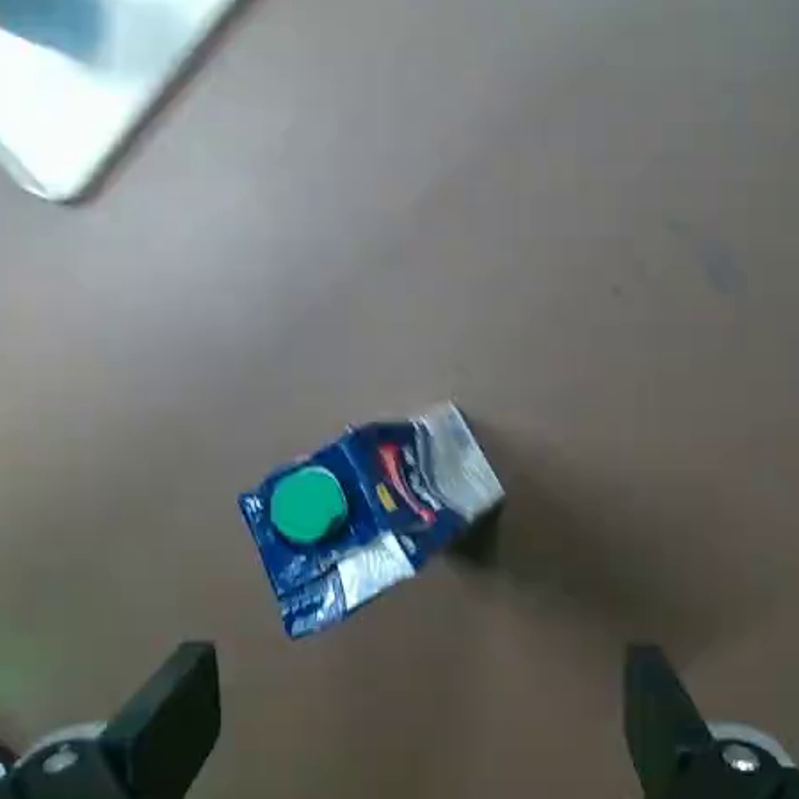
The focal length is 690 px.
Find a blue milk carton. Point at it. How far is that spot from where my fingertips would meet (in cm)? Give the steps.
Where the fingertips would meet: at (427, 651), depth ≈ 15.6 cm
Blue milk carton: at (365, 515), depth ≈ 30.8 cm
Forward = object depth − fingertip depth = 30.8 − 15.6 = 15.2 cm
Right of the fingertips ≈ -3.6 cm
Down from the fingertips ≈ -0.8 cm
Total distance = √(forward² + right² + down²) = √(15.2² + (-3.6)² + (-0.8)²) = 15.6 cm
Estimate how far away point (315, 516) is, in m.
0.307
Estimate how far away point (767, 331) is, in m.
0.451
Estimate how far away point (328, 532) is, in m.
0.308
